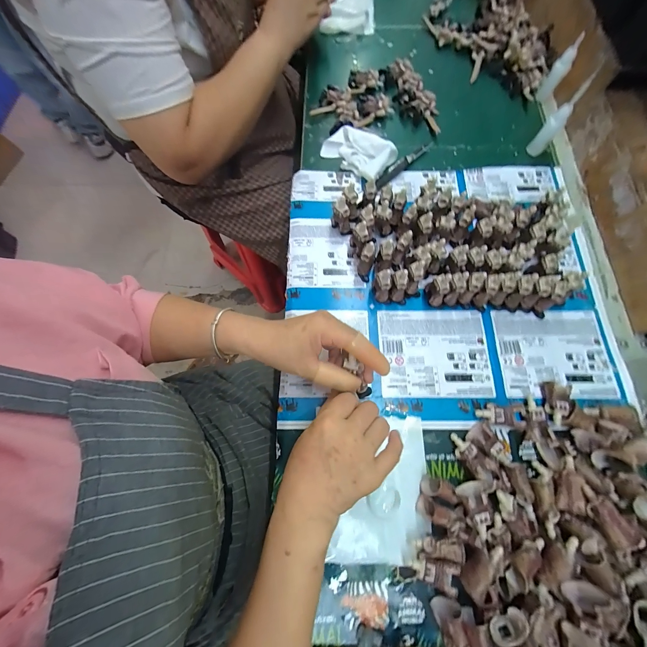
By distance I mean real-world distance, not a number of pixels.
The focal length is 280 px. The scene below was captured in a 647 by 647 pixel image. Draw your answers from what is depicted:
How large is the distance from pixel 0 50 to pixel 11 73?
88 millimetres

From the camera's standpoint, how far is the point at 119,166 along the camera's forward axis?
1.396m

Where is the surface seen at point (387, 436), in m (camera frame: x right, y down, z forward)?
(0.060, 0.105, 0.260)

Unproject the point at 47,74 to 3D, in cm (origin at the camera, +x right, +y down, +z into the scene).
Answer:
(-111.2, -100.4, 113.0)

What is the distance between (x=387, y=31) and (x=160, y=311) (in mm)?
659

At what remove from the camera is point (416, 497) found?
0.297 metres

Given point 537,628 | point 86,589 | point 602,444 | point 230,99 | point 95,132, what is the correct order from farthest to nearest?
1. point 95,132
2. point 230,99
3. point 602,444
4. point 537,628
5. point 86,589

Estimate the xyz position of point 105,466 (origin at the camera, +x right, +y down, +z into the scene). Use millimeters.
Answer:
(-140, 92, 181)

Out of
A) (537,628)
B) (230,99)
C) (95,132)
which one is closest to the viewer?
(537,628)

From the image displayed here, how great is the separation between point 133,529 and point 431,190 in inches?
17.68

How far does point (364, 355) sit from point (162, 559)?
0.700ft

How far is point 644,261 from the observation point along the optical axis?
35.1 cm

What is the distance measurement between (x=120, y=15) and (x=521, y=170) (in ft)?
1.840

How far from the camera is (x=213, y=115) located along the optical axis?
421 millimetres

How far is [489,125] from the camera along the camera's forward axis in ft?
1.514

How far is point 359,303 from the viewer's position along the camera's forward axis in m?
0.370

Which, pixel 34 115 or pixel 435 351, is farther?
pixel 34 115

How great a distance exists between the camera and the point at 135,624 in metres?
0.170

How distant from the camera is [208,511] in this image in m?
0.247

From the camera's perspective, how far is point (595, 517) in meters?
0.261

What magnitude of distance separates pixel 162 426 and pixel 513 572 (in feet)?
1.129

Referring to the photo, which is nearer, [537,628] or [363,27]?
[537,628]

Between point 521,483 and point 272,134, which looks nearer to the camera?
point 521,483
